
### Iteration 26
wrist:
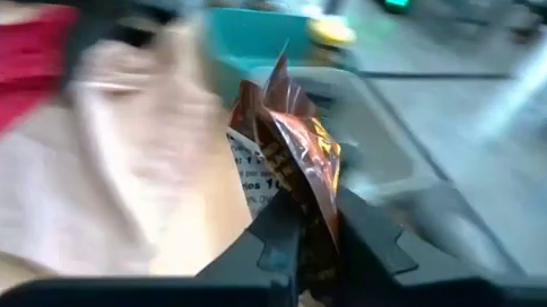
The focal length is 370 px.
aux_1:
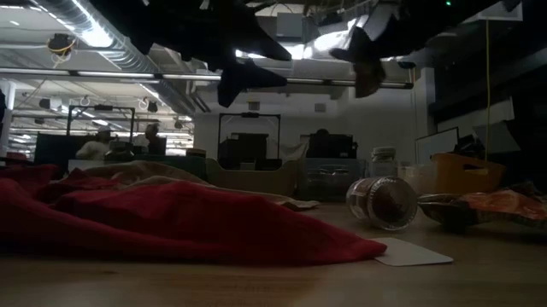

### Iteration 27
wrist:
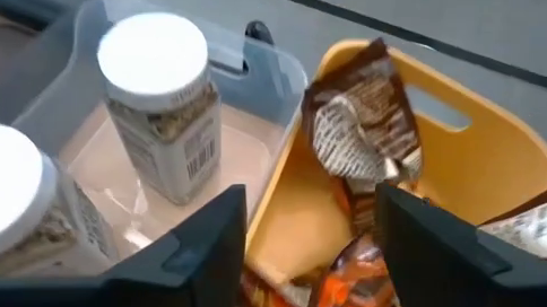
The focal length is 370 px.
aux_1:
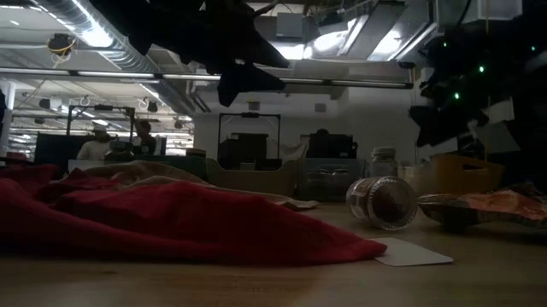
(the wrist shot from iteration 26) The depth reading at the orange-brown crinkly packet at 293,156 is 87mm.
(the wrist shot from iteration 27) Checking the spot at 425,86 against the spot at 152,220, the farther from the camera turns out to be the spot at 152,220.
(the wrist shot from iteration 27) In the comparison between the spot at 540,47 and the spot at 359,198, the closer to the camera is the spot at 359,198.
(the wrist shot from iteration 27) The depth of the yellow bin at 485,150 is 212mm.
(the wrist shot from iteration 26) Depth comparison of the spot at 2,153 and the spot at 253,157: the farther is the spot at 2,153.
